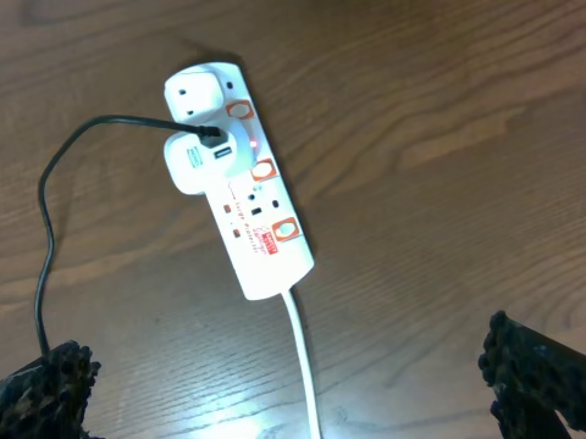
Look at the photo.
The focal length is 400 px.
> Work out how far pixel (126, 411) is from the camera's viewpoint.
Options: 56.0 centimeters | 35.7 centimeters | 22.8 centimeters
35.7 centimeters
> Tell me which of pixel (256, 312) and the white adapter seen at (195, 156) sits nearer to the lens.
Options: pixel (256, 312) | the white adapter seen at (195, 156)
the white adapter seen at (195, 156)
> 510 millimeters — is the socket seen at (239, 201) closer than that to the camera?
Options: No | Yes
Yes
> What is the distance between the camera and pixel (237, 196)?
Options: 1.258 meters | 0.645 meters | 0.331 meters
0.331 meters
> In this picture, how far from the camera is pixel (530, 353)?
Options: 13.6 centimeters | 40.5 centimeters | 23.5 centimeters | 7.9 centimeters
7.9 centimeters
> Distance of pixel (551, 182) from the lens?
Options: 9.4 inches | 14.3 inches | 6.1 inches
14.3 inches
